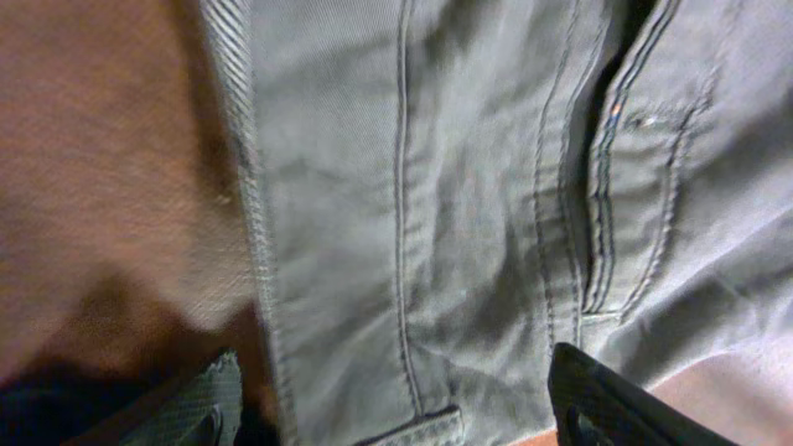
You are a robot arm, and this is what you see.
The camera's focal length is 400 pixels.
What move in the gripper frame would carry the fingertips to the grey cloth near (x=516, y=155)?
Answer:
39 millimetres to the right, 35 millimetres up, 55 millimetres forward.
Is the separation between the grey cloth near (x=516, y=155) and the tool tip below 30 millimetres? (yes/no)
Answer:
No.
